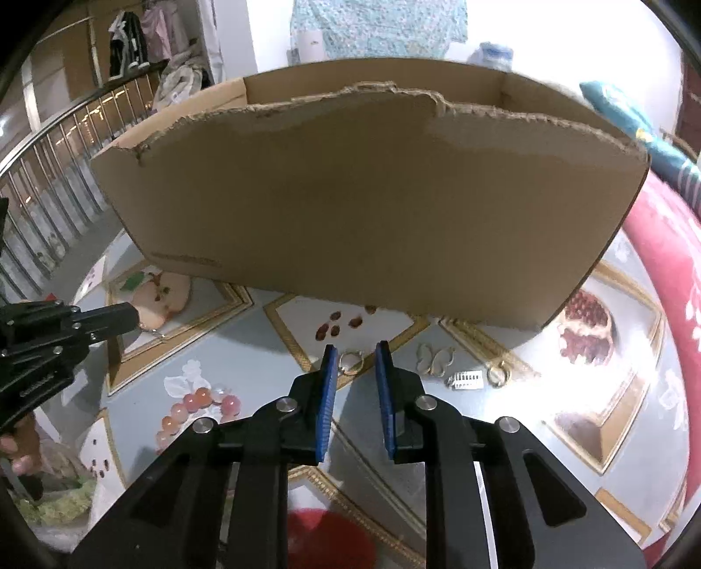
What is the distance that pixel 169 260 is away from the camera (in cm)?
16.4

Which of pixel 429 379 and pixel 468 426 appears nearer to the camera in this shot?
pixel 468 426

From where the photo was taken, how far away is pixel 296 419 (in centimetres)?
7.5

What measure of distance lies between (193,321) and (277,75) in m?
0.270

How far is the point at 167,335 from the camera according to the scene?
0.143m

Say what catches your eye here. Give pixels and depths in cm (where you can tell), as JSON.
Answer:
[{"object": "ring", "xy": [351, 361]}, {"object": "small clip", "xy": [467, 379], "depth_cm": 11.8}]

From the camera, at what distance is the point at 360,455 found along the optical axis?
0.100 m

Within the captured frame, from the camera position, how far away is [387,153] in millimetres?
75

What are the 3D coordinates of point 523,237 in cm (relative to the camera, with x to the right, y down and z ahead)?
(6.1, -1.9, 8.5)

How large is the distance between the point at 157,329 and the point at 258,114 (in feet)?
0.512

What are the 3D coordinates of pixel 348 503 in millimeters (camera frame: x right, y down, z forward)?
(-4, 90, 86)

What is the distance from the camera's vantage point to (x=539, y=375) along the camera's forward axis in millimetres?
113

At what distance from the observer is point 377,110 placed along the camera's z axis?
0.209ft

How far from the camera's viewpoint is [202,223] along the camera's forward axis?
0.396 ft

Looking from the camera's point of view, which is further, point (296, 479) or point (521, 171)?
point (296, 479)

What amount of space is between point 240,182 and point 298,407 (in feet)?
0.286

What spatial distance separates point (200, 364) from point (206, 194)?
0.093 meters

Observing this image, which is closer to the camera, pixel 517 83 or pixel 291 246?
pixel 291 246
